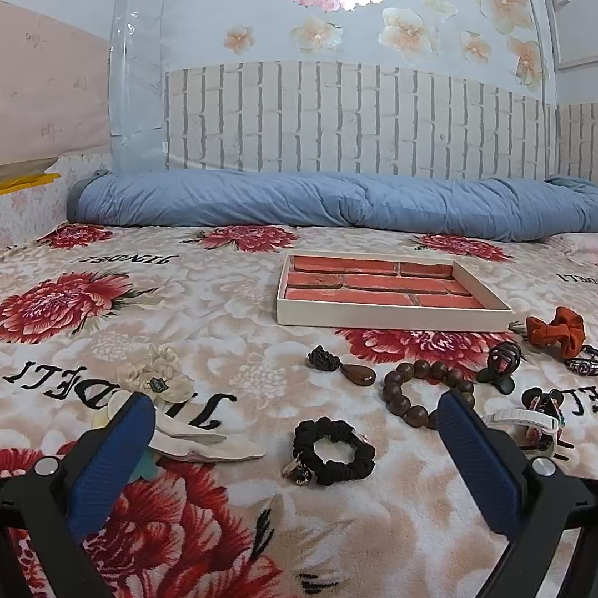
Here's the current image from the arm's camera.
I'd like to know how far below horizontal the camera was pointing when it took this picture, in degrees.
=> 23°
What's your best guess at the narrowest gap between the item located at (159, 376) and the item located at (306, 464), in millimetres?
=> 104 millimetres
